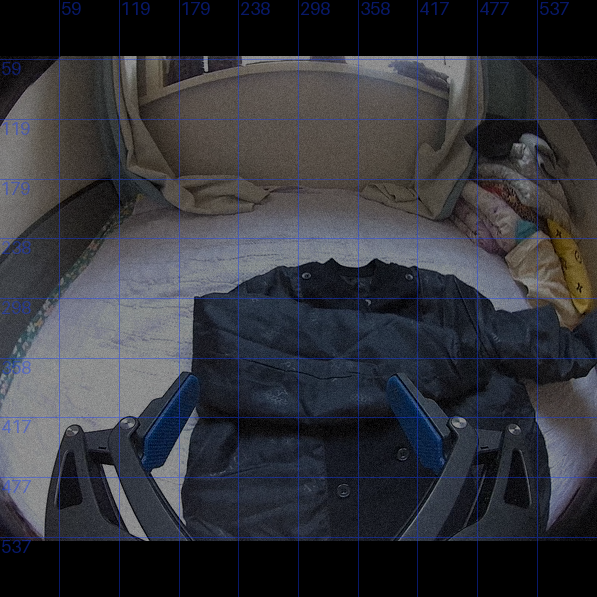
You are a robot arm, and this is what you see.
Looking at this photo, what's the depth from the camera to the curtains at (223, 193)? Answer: 0.679 m
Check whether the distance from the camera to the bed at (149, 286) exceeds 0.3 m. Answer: yes
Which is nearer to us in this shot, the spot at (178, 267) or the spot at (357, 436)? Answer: the spot at (357, 436)
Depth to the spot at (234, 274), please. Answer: 0.445 m
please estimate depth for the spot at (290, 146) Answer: 0.683 m
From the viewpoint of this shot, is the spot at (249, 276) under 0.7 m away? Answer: yes
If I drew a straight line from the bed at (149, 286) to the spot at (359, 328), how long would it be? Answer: 0.432 m
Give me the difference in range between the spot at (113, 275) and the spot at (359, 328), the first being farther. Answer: 0.184 m
